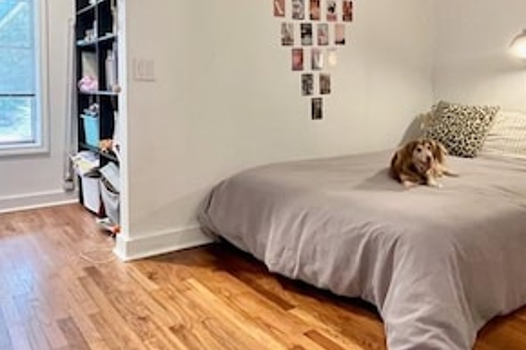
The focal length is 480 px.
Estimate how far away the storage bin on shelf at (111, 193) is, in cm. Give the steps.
Edge pixels: (109, 161), (112, 222)
Physical span ≈ 39.1 cm
Span in the image = sqrt((112 - 109)^2 + (222 - 161)^2) = 61 px
Distance from the camera = focal length * physical span / span in the image = 480 * 39.1 / 61 = 307.7 cm
